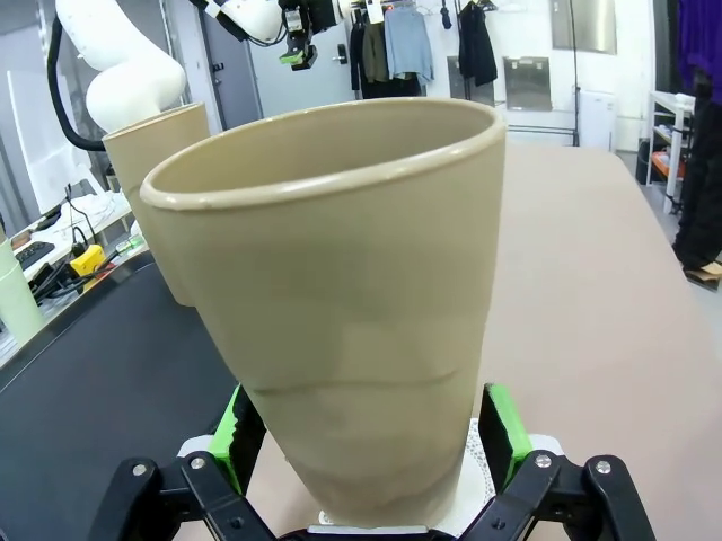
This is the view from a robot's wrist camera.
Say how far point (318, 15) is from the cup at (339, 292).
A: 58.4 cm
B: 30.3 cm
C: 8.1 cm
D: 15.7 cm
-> A
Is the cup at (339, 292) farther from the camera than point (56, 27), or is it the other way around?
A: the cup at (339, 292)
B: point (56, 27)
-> B
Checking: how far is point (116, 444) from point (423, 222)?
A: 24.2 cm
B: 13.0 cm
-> A
